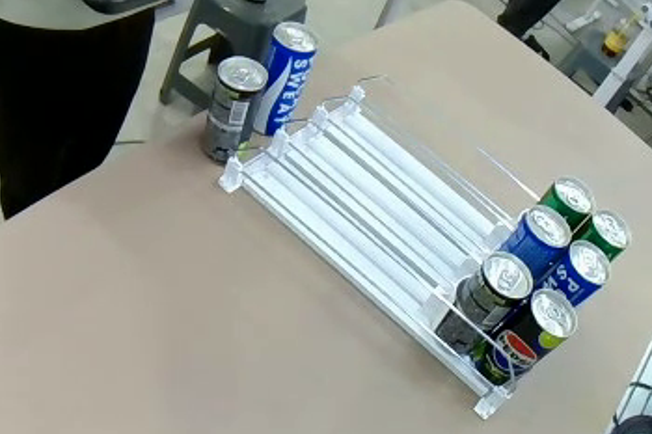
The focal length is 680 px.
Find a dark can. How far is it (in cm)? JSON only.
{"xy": [496, 289], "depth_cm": 60.0}
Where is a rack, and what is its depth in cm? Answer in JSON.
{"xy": [354, 179], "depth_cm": 77.6}
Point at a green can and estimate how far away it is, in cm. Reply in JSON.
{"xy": [567, 196], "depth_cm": 68.4}
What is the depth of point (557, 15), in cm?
331.1
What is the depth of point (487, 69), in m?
1.028
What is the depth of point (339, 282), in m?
0.699
